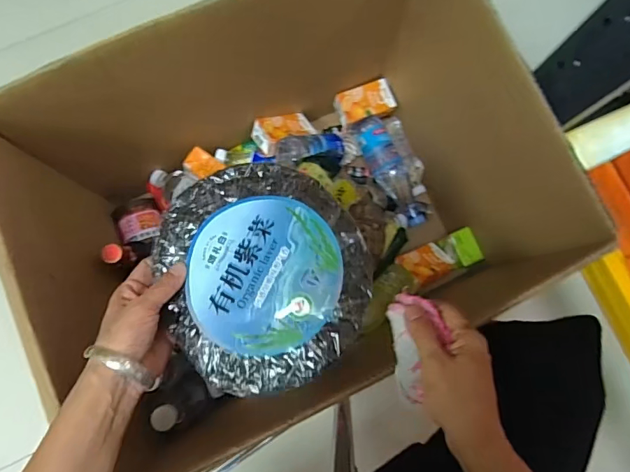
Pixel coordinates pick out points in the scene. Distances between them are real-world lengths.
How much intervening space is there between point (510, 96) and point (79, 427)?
0.581 m

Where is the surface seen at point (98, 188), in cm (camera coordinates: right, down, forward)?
(-42.0, -9.3, 88.0)

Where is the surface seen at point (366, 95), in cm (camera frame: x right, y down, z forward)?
(10.3, -28.1, 90.1)

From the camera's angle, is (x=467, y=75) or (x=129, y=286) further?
(x=467, y=75)

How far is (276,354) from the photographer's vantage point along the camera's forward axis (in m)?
0.387

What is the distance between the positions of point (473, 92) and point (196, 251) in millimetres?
462

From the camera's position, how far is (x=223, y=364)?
0.390 metres

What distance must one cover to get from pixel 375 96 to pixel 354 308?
0.617 meters

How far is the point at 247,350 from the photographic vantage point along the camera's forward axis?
0.388 metres

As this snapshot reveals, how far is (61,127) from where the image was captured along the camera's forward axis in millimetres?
613

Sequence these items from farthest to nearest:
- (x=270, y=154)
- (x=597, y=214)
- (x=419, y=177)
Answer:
(x=419, y=177) > (x=270, y=154) > (x=597, y=214)

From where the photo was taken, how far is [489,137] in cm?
65.7

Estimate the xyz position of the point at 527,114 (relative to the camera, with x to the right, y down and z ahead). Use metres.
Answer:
(0.261, -0.150, 0.555)

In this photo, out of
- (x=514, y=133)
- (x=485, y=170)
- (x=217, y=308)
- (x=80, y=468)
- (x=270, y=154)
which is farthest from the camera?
(x=270, y=154)

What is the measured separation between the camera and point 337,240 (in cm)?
40.9

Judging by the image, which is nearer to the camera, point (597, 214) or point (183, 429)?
point (597, 214)

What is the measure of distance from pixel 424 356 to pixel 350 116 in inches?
24.57

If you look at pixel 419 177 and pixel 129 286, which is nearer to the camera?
pixel 129 286

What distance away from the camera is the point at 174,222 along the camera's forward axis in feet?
1.411

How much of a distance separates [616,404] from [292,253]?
85.6cm

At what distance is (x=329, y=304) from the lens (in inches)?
15.49

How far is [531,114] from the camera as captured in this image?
549 millimetres

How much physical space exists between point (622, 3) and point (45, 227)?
66.9 centimetres
